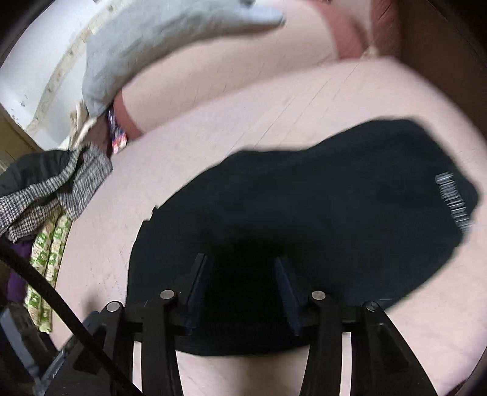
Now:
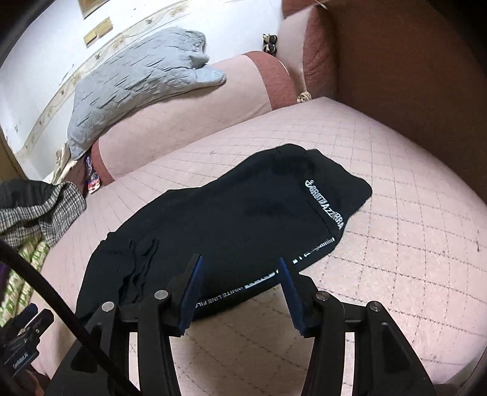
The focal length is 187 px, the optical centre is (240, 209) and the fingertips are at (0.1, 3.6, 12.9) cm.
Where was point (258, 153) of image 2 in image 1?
[378, 121]
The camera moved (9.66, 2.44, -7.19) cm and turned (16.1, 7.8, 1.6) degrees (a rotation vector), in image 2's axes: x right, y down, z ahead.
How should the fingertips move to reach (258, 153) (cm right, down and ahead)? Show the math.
Match in image 1: (378, 121)
Lens distortion: too large to triangulate
Depth by eye ~ 24.1 cm
Right of the camera ~ 2.4 cm
Down from the camera ~ -7.4 cm
From the fingertips = (right, down, depth) - fingertips = (2.4, -7.4, 24.1) - (0.1, 3.6, 12.9) = (2.3, -11.0, 11.2) cm
Is that point where the fingertips would close? no
